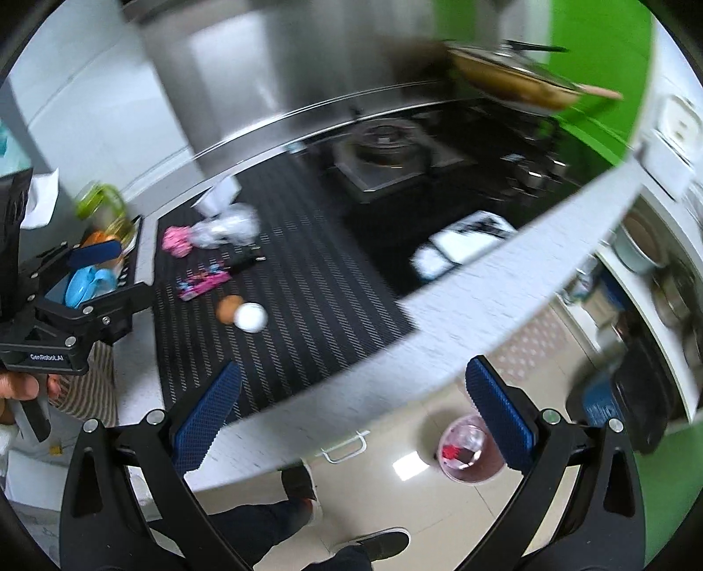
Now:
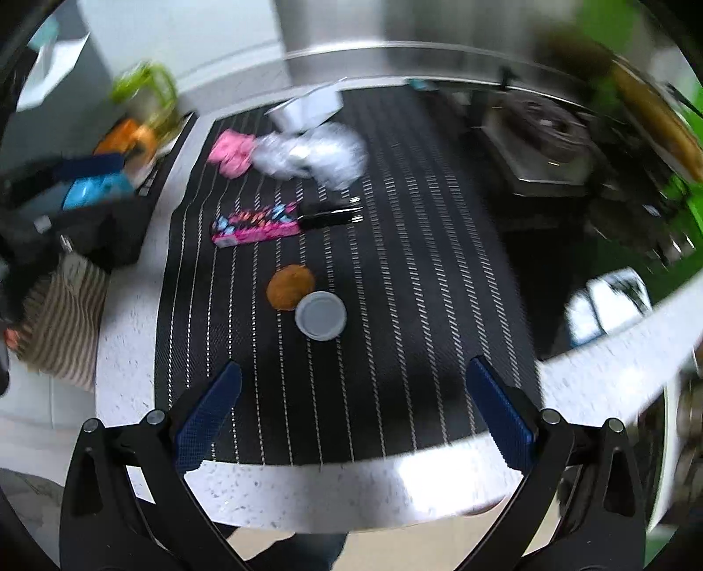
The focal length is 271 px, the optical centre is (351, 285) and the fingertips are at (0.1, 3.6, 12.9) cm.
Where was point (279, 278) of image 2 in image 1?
[222, 305]
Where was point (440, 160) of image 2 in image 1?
[309, 202]
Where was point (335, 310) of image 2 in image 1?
[258, 313]
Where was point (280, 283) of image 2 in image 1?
[223, 307]
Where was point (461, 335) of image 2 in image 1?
[339, 307]
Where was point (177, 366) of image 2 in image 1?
[175, 382]
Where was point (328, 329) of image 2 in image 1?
[258, 325]
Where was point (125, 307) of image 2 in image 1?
[130, 361]
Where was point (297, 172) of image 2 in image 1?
[220, 242]
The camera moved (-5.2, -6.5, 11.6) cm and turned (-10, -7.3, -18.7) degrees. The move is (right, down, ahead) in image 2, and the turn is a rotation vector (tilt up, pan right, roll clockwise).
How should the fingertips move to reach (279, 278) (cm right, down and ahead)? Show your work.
Same point in image 1: (222, 305)
Lens distortion: small
Without the rotation = (222, 305) rotated by (10, 7.3, 18.7) degrees = (268, 223)
Disparity in y = 223 - 278 = -55 px
Pixels from centre = 223 - 285 = -62 px
Depth = (focal length * move down - pixels from centre * move ahead) / disparity = (271 * (-6.5) - (-62) * 11.6) / (-55) = (-1761.5 - (-719.2)) / (-55) = -1042.3 / (-55) = 19.0 cm
Right of the camera: about -5.2 cm
Down from the camera: about -0.5 cm
From the fingertips = (right, down, depth) - fingertips = (-5.2, -0.5, 19.0) - (0.1, 3.6, 12.9) = (-5.3, -4.1, 6.1) cm
If I closed now, would that point be between the fingertips? no
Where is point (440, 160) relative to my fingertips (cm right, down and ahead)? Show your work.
Same point in image 1: (309, 202)
Lens distortion: too large to triangulate
Depth by eye: about 24.2 cm
Right of the camera: about 8.9 cm
Down from the camera: about -12.5 cm
From the fingertips = (right, down, depth) - fingertips = (8.9, -12.5, 24.2) - (0.1, 3.6, 12.9) = (8.8, -16.1, 11.3) cm
If I closed now, would that point be between the fingertips? no
